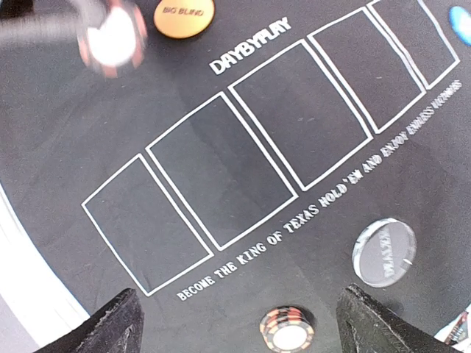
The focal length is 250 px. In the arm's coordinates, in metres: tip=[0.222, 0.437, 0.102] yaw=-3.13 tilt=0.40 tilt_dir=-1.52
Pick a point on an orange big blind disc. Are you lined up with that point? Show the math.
Orange big blind disc: at (180, 18)
Where the gripper would land: (241, 240)
Gap right in the picture ≈ -0.044 m
Gap up in the picture ≈ 0.175 m
Picture right, in the arm's axes = (cos(yaw), sin(yaw)) = (cos(-3.13), sin(-3.13)) = (-1.000, -0.012)
Picture up, in the arm's axes = (-sin(yaw), cos(yaw)) = (0.012, -1.000)
Move = gap right * picture right + gap up * picture up = -0.044 * (-1.000, -0.012) + 0.175 * (0.012, -1.000) = (0.046, -0.174) m
Goal = tip + move = (0.222, 0.437) + (0.046, -0.174) = (0.268, 0.263) m
Distance to move = sqrt(0.046^2 + (-0.174)^2) = 0.180 m
Lined up (within 0.02 m)? 0.180 >= 0.02, so no
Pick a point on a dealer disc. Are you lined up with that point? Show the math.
Dealer disc: at (385, 249)
Where the gripper would land: (241, 240)
Gap right in the picture ≈ 0.120 m
Gap up in the picture ≈ -0.015 m
Picture right, in the arm's axes = (cos(yaw), sin(yaw)) = (cos(-3.13), sin(-3.13)) = (-1.000, -0.012)
Picture up, in the arm's axes = (-sin(yaw), cos(yaw)) = (0.012, -1.000)
Move = gap right * picture right + gap up * picture up = 0.120 * (-1.000, -0.012) + (-0.015) * (0.012, -1.000) = (-0.120, 0.014) m
Goal = tip + move = (0.222, 0.437) + (-0.120, 0.014) = (0.102, 0.451) m
Distance to move = sqrt((-0.120)^2 + 0.014^2) = 0.121 m
Lined up (within 0.02 m)? 0.121 >= 0.02, so no
